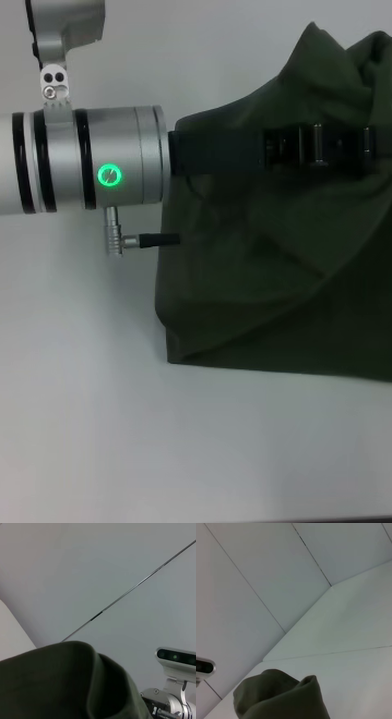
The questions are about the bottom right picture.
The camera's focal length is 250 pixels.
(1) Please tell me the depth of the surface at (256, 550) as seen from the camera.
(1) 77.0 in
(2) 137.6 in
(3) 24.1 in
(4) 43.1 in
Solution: 4
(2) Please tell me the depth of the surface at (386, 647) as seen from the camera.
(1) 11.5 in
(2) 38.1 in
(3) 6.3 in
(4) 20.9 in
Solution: 4
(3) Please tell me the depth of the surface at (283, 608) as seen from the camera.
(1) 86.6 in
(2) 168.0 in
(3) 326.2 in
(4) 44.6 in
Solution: 4
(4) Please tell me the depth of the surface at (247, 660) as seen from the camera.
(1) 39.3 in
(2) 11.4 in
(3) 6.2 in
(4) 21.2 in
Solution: 1
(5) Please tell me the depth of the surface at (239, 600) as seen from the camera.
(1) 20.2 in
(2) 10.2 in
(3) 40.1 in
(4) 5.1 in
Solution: 3
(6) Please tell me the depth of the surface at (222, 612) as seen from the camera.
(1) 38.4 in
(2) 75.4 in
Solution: 1
